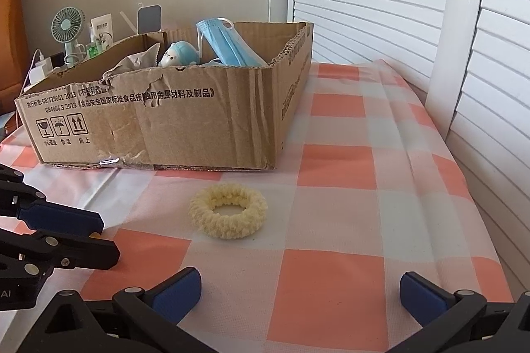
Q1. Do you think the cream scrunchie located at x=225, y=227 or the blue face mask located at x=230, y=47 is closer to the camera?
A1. cream scrunchie

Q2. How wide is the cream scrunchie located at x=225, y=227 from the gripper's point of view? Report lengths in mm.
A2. 47

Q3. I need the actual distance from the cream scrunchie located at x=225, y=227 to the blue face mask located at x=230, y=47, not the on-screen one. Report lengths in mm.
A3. 216

